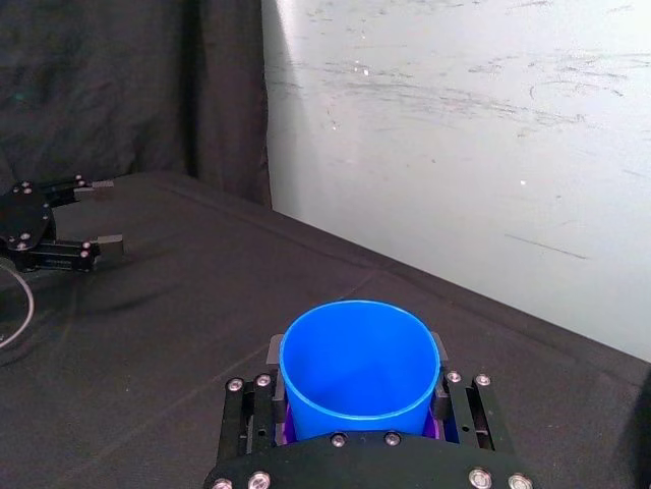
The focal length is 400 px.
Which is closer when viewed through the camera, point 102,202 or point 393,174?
point 102,202

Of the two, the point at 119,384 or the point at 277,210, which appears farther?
the point at 277,210

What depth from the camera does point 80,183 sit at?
1.207 ft

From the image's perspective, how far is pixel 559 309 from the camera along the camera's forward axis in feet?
2.013

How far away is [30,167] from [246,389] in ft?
2.357

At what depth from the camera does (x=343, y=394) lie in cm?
19.3

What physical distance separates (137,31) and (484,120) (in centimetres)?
60.1

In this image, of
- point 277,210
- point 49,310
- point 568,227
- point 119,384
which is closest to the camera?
point 119,384

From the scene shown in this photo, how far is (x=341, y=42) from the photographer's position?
29.47 inches

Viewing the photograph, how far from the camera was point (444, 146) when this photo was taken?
2.187ft

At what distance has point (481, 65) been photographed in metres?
0.580

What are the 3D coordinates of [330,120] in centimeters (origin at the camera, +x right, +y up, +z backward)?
(0.1, 27.1, -83.5)

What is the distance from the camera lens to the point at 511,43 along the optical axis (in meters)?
0.543

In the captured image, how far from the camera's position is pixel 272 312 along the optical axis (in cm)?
38.8

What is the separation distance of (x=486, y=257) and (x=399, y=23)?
0.412 m

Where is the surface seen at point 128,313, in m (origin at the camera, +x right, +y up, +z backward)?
(-0.196, -0.061, -0.388)

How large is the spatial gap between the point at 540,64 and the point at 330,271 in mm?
395

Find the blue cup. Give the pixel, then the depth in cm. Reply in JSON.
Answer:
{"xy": [358, 350], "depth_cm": 18.6}
